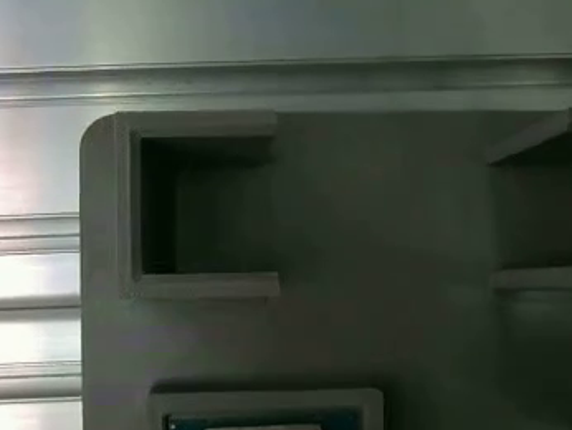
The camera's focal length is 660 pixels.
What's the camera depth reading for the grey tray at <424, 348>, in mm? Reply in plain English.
I'd say 174 millimetres.
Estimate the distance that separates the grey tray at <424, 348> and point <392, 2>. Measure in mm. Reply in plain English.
Somewhere around 95 millimetres.
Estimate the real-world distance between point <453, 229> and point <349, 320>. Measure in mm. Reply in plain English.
Around 37 millimetres, point to point.
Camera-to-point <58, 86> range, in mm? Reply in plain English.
Around 176 millimetres.
